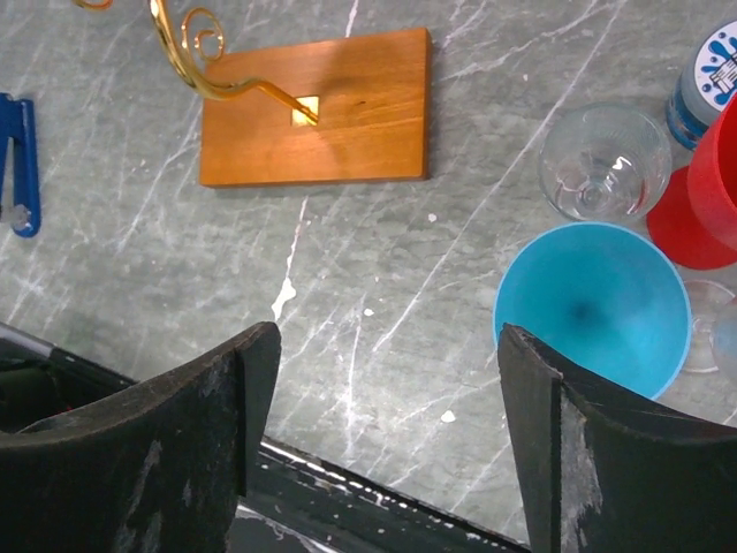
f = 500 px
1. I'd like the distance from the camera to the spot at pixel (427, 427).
Roughly 39.7 cm.
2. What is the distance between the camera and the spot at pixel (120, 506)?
I'd say 7.2 cm.
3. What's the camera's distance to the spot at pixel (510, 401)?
The depth is 13.2 cm.
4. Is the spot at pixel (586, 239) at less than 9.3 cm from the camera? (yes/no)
No
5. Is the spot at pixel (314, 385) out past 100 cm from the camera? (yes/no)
No
